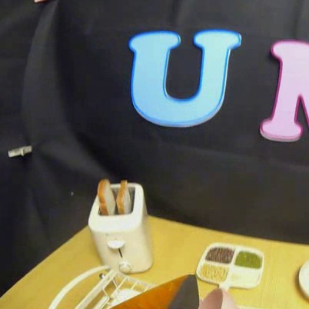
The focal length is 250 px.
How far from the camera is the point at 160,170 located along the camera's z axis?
775 mm

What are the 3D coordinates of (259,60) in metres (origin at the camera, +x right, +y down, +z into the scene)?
(0.240, -0.281, 0.560)

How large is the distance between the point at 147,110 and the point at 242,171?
34.0 cm

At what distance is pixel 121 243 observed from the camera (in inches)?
19.14

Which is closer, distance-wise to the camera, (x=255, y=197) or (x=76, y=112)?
(x=255, y=197)

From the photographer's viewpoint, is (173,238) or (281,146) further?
(173,238)

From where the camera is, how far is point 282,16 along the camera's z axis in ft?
1.643

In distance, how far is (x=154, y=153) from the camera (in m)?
0.765

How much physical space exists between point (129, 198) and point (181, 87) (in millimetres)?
354

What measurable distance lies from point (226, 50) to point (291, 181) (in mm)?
449

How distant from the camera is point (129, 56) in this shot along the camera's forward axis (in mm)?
711

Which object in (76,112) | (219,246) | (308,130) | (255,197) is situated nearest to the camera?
(308,130)

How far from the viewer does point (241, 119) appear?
2.042 feet

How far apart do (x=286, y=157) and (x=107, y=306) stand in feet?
1.993

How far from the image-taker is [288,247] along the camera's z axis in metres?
0.563

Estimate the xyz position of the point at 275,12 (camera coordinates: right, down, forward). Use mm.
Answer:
(256, -438, 505)

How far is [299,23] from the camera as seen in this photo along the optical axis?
487 millimetres

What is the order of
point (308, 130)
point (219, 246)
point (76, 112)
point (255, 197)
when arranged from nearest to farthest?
point (308, 130), point (219, 246), point (255, 197), point (76, 112)

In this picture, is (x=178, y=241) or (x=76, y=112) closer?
(x=178, y=241)

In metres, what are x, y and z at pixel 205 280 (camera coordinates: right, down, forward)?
(0.089, 0.314, 0.486)

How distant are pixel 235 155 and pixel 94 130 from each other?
0.474 m

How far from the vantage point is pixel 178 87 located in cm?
67.4

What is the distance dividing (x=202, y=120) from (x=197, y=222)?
37.0 cm
